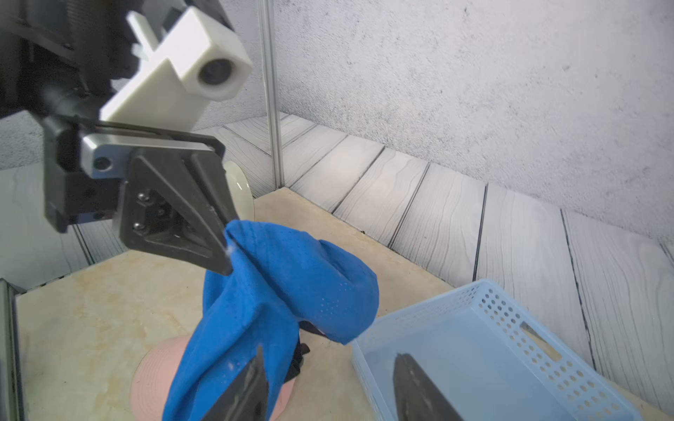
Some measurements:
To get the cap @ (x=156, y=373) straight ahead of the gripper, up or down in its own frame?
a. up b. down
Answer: b
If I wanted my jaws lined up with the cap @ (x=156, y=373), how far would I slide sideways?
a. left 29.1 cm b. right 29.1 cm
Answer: a
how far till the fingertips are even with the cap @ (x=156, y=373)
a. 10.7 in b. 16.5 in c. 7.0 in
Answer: c
